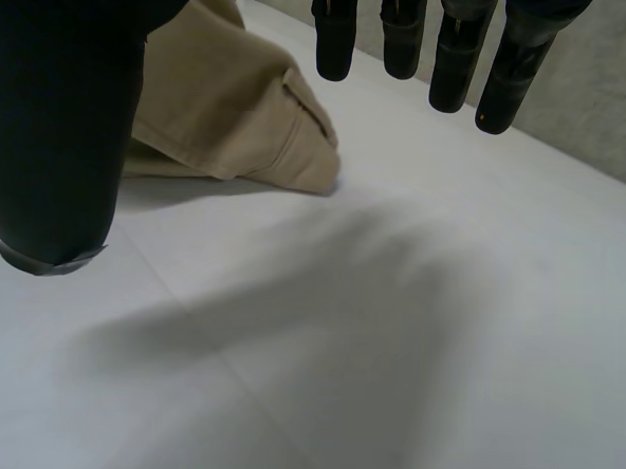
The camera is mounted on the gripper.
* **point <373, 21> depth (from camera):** 672 mm
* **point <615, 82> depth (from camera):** 472 mm
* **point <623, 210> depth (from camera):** 391 mm
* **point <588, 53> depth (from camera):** 484 mm
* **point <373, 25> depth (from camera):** 674 mm
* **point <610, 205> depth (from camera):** 391 mm
